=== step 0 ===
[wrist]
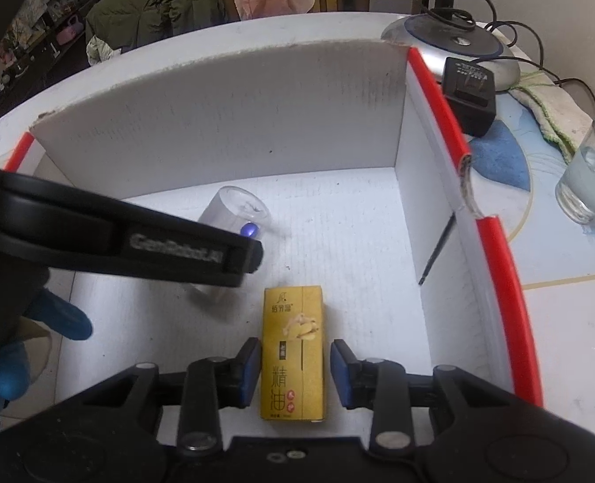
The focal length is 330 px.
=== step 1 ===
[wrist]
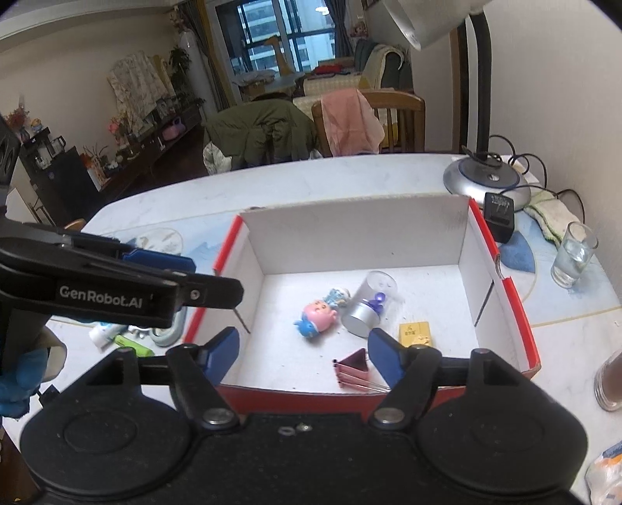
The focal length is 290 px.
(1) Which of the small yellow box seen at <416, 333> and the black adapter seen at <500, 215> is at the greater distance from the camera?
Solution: The black adapter.
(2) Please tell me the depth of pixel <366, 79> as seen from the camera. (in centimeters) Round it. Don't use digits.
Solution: Two hundred six centimetres.
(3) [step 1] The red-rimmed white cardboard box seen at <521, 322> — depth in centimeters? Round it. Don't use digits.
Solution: Eighteen centimetres.
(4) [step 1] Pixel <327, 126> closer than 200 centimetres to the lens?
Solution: Yep.
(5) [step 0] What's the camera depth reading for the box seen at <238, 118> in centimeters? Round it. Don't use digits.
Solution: Twenty-one centimetres.
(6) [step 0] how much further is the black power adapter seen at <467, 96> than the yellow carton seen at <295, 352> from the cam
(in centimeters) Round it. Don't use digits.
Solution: Eight centimetres.
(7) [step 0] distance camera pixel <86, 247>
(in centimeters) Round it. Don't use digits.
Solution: Seven centimetres.
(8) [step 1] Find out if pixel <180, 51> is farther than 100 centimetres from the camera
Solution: Yep.
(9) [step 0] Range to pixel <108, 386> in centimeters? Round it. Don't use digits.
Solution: Seven centimetres.
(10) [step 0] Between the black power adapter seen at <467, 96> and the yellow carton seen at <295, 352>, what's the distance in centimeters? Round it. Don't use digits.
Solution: Twenty-five centimetres.
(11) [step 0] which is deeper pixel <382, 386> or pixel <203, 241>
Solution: Pixel <203, 241>.
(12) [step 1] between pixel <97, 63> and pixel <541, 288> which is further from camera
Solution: Pixel <97, 63>.
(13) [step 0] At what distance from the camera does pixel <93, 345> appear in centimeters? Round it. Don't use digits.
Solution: Twenty centimetres.
